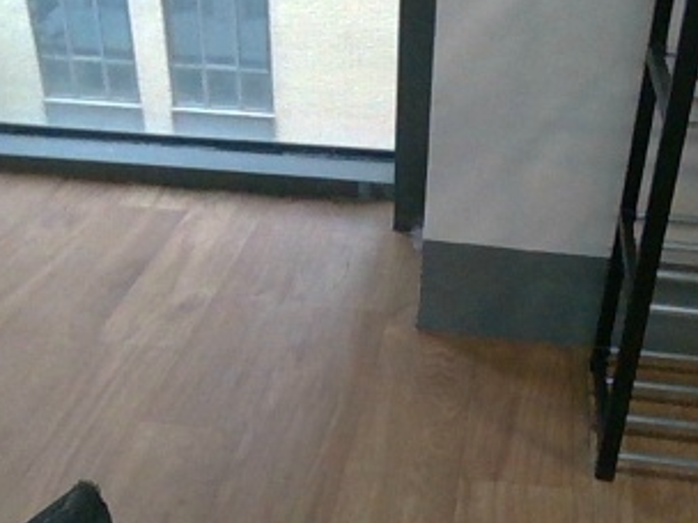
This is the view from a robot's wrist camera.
**Point column 400, row 347 — depth?
Options: 3.03m | 5.23m | 1.01m | 1.75m**
1.01m

**Is point column 223, row 347 more distant from the camera than 0.5m?
Options: No | Yes**
Yes

**Estimate the real-world distance between point column 223, row 347 and point column 235, row 10.
Options: 1.15m | 0.59m**
0.59m

**Distance of point column 244, row 134 from the lens?
Options: 1.45m | 2.35m**
1.45m

**Estimate how far from the lens point column 223, row 28 is.
Options: 1.39m | 1.99m**
1.39m

**Looking from the camera, how much further away is point column 235, row 10 than point column 311, row 492?
Options: 0.57m | 2.46m | 1.19m**
0.57m

